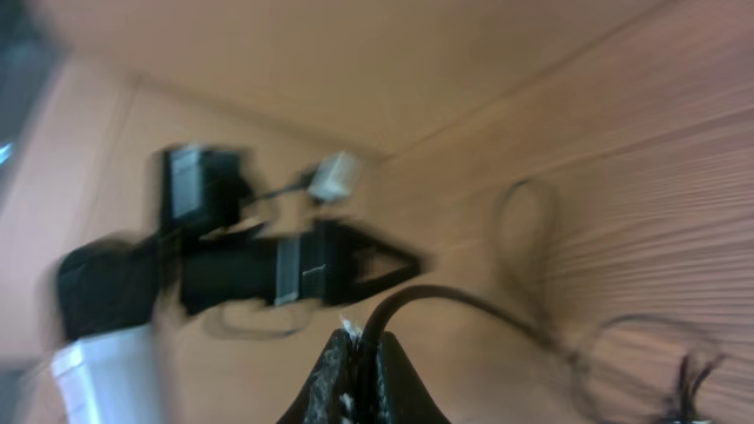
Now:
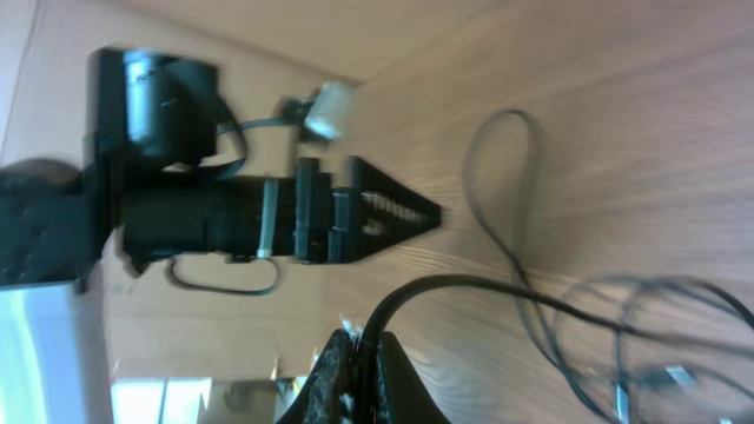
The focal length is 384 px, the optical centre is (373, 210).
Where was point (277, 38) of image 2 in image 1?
[317, 120]
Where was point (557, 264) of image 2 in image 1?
[577, 315]
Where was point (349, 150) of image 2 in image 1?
[377, 217]
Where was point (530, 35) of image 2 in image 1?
[539, 119]
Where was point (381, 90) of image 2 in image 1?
[407, 163]
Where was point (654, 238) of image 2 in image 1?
[659, 288]
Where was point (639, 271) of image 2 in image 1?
[649, 317]
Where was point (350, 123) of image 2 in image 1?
[378, 192]
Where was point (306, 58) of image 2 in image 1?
[341, 137]
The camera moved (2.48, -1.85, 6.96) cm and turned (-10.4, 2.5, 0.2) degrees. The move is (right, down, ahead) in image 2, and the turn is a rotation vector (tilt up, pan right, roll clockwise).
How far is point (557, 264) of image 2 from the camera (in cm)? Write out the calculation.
In image 1: (577, 315)
Lens distortion: small
Without the rotation = (577, 315) rotated by (10.4, -2.5, -0.2) degrees = (550, 241)
Disparity in y = 241 − 264 = -23 px
Pixels from centre = 241 − 210 = 31 px
Depth = (focal length × move down − pixels from centre × move ahead) / disparity = (384 × (-1.85) − 31 × 6.96) / (-23) = (-710.4 − 215.76) / (-23) = -926.16 / (-23) = 40.3 cm
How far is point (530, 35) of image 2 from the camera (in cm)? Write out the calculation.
In image 1: (539, 119)
Lens distortion: small
Without the rotation = (539, 119) rotated by (10.4, -2.5, -0.2) degrees = (529, 43)
Disparity in y = 43 − 35 = 8 px, too small to triangulate
Depth by eye ≈ 49.5 cm
